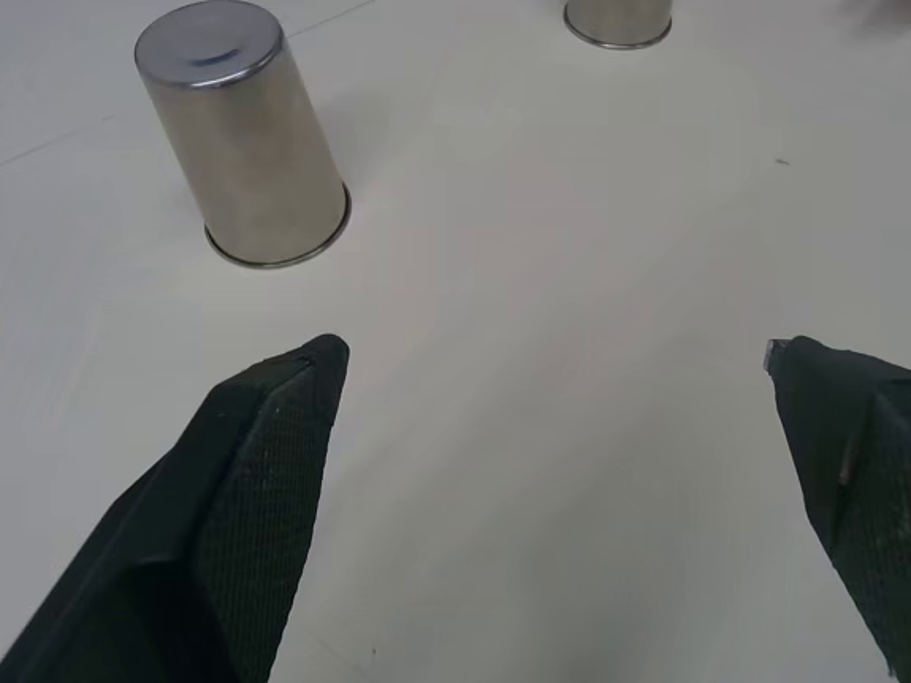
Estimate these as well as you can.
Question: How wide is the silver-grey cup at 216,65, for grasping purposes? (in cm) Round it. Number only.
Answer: 5

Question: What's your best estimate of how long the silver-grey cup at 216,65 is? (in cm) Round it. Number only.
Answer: 10

